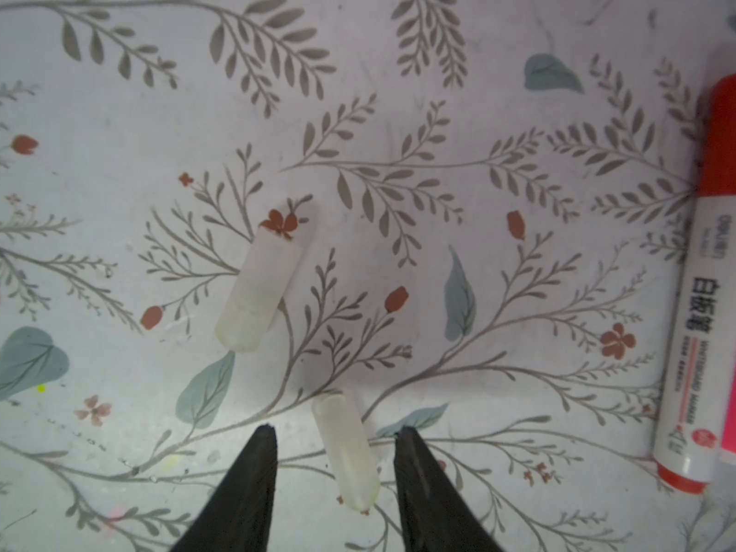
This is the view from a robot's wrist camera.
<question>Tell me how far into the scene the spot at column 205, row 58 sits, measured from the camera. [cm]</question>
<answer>around 8.9 cm</answer>
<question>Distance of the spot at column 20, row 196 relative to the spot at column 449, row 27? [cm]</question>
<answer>around 14.5 cm</answer>
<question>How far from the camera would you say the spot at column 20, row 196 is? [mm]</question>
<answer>around 84 mm</answer>
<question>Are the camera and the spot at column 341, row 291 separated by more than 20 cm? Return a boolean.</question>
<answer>false</answer>
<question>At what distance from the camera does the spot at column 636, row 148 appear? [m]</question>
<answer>around 0.122 m</answer>
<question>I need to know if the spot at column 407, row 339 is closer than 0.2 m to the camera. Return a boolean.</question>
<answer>true</answer>
